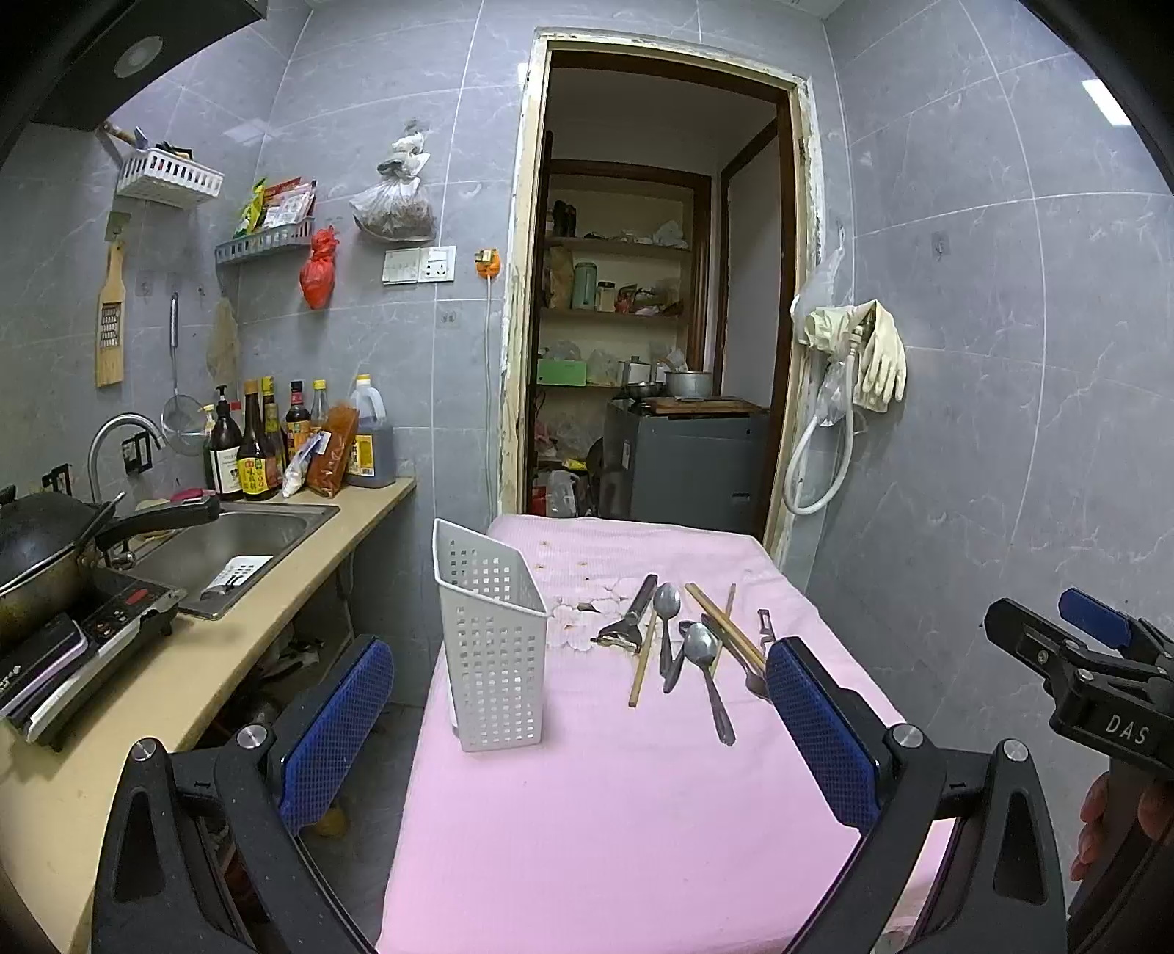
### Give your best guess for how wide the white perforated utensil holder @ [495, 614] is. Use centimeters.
7.0

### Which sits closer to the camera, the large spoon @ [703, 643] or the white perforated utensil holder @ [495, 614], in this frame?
white perforated utensil holder

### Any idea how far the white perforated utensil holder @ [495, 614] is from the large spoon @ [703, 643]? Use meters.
0.266

